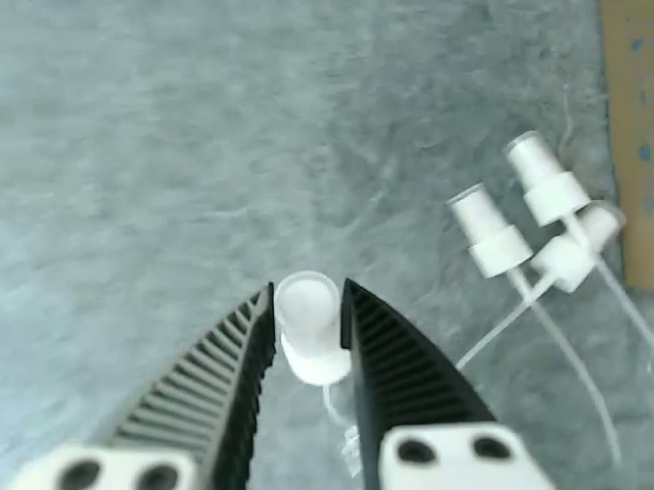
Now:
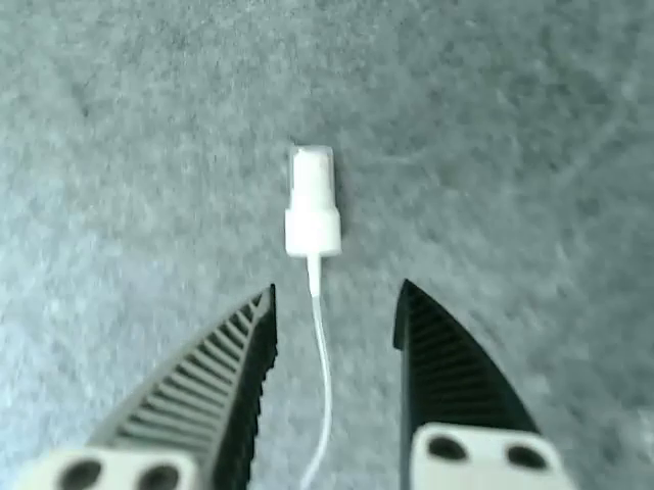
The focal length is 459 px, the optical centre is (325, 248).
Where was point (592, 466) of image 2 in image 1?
hidden
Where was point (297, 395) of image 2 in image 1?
hidden
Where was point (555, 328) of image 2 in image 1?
hidden
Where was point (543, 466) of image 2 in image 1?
on the gripper
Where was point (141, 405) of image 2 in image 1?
on the gripper
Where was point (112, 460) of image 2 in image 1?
on the gripper
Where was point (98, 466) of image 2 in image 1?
on the gripper
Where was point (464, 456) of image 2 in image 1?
on the gripper
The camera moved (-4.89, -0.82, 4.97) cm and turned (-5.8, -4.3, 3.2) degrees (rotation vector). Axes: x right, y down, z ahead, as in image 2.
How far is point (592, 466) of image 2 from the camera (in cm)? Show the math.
Match in image 1: hidden, so can't triangulate
Depth ≈ 19.8 cm
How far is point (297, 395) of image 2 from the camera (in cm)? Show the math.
Match in image 1: hidden, so can't triangulate
Depth ≈ 22.1 cm
